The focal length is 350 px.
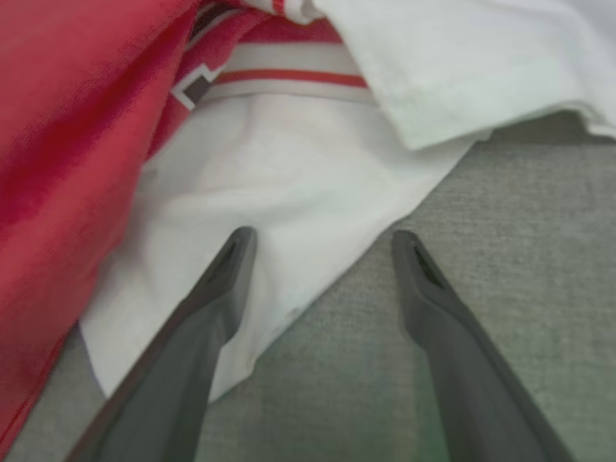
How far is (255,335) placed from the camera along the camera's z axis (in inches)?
3.81

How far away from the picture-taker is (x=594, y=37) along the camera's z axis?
9.6cm

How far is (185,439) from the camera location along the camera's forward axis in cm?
6.4

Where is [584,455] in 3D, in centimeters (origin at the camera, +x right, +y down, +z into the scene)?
(6.6, 5.4, 7.7)

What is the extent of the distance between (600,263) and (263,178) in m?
0.10

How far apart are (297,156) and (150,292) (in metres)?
0.06

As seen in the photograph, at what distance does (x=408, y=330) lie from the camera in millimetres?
84

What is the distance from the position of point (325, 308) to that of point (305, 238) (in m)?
0.02

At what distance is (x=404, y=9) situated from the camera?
87 mm

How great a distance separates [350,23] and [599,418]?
0.383 ft

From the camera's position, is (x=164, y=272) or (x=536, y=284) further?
(x=164, y=272)

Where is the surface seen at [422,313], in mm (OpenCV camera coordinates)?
(26, 19, 78)

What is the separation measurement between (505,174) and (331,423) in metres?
0.09

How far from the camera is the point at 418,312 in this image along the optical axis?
79 mm

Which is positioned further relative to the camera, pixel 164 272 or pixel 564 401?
pixel 164 272

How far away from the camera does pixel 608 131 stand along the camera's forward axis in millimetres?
95

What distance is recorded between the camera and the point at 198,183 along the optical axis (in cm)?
11.7

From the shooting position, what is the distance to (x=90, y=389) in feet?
0.33

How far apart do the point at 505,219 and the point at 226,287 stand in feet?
0.26

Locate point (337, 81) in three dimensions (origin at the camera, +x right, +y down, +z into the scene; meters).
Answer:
(0.010, -0.049, 0.111)

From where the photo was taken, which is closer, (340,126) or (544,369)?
(544,369)
